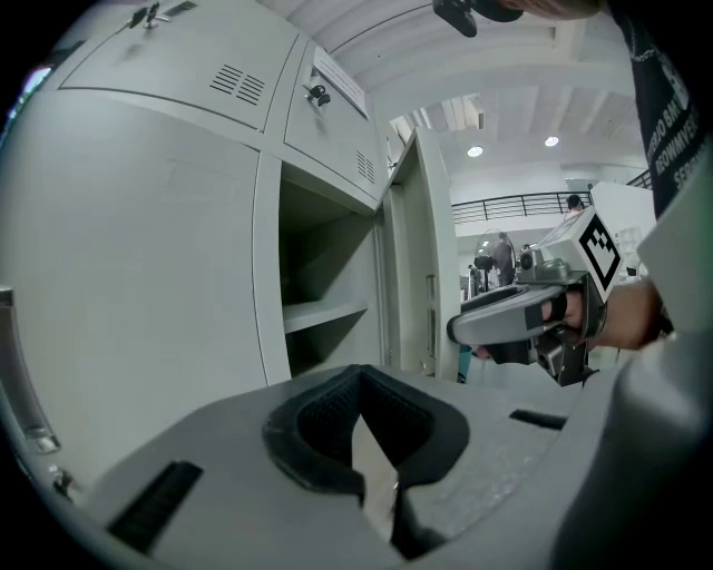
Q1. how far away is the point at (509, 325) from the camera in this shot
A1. roughly 104 millimeters

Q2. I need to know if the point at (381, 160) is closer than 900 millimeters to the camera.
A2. yes

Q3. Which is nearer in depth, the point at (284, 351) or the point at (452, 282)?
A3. the point at (452, 282)

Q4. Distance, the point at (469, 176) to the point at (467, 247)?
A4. roughly 2590 millimeters

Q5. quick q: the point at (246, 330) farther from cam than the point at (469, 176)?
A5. no

